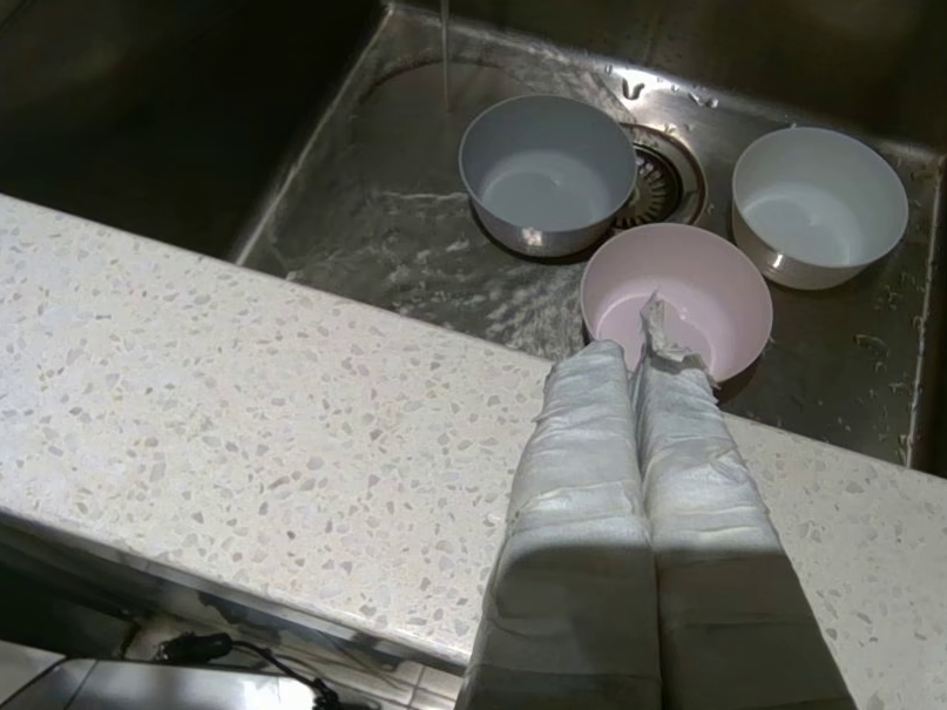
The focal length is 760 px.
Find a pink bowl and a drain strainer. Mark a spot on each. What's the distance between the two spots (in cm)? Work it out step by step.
Pink bowl: pixel (672, 259), depth ≈ 52.5 cm
Drain strainer: pixel (668, 195), depth ≈ 56.8 cm
Offset across the image ≈ 5.8 cm
Depth offset = 56.8 - 52.5 = 4.3 cm
Distance = sqrt(offset across the image^2 + depth offset^2) = sqrt(5.8^2 + 4.3^2) = 7.2 cm
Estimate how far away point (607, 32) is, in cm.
60.1
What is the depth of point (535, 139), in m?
0.573
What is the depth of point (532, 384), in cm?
24.3
